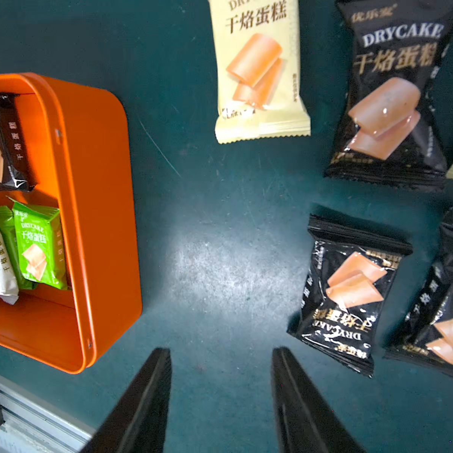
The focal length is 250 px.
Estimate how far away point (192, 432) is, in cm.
24.5
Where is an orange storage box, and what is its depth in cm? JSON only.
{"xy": [62, 327], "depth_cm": 22.9}
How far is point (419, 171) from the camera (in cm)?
12.1
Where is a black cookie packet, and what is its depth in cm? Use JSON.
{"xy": [356, 257], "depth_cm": 14.0}
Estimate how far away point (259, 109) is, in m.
0.142
